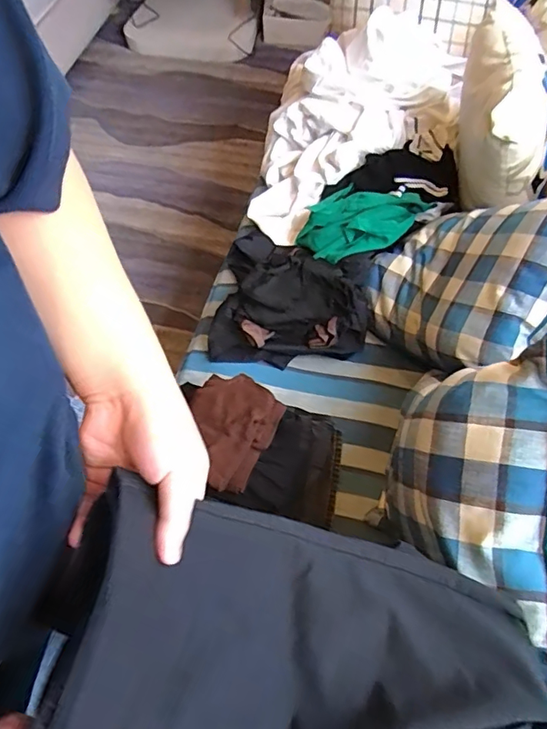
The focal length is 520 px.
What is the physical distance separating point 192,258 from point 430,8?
37.01 inches

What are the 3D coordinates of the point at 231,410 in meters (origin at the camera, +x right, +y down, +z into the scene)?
(-0.066, 0.074, 0.835)

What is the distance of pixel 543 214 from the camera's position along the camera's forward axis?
0.80 meters

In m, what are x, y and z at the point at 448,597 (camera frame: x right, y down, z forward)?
(0.158, 0.209, 0.459)

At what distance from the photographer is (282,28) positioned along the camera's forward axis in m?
2.13

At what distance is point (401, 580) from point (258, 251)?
818 mm

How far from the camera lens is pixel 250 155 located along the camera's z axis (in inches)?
74.20

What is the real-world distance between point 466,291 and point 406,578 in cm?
53.6

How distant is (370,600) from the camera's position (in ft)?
1.44

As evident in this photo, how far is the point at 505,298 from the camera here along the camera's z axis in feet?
2.53

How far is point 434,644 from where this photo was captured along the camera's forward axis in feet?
1.39

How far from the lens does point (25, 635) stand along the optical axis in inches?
14.50

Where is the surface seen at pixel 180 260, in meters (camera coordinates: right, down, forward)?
(-0.305, -0.344, 1.719)

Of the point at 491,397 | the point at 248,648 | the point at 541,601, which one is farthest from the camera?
the point at 491,397

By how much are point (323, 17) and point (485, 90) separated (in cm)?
136.7

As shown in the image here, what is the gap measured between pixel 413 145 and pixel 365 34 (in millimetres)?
293

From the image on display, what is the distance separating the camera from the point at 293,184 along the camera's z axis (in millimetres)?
1217

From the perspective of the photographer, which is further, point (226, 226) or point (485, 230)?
point (226, 226)

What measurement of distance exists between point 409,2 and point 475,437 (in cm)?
112.5

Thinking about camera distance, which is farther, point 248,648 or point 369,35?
point 369,35

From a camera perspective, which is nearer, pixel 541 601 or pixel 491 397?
pixel 541 601

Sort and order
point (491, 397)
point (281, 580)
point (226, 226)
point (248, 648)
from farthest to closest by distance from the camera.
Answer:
point (226, 226)
point (491, 397)
point (281, 580)
point (248, 648)

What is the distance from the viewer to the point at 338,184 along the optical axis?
3.743 feet
